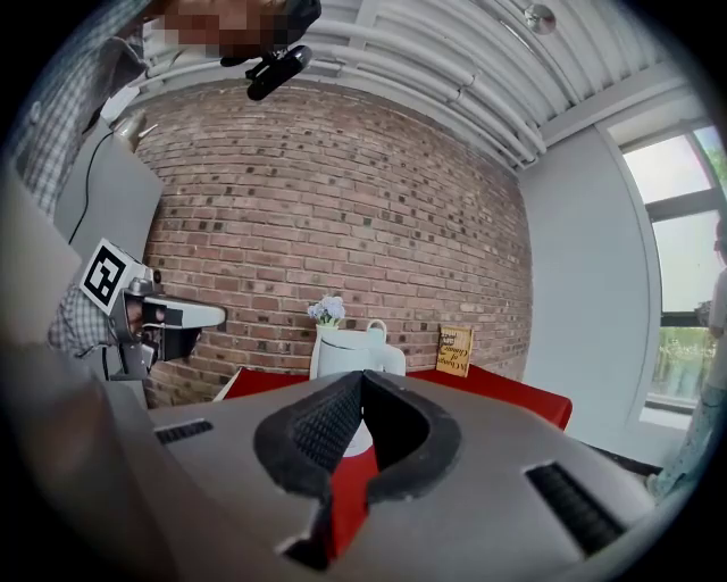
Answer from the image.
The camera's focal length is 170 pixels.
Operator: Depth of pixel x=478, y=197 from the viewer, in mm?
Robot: 1023 mm.
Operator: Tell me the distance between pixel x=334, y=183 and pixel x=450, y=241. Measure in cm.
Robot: 69.8 cm.
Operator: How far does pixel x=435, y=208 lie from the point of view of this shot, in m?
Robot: 0.889 m.
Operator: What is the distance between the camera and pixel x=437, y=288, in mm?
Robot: 865 mm.
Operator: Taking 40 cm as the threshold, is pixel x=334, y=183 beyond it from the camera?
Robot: Yes.
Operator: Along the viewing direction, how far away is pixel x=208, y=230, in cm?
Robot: 56.2 cm.
